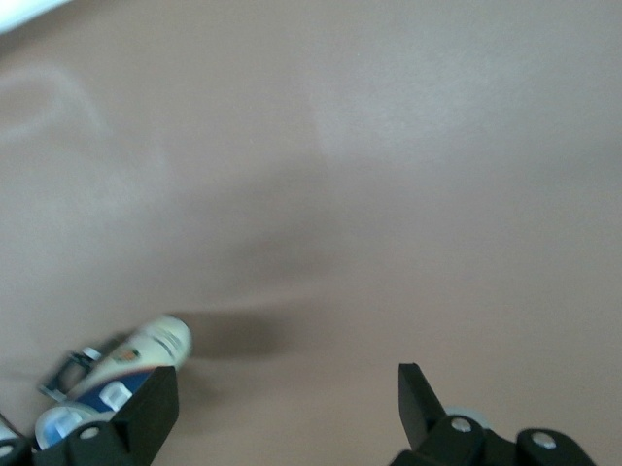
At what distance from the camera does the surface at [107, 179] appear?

52.0 cm.

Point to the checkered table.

No checkered table visible.

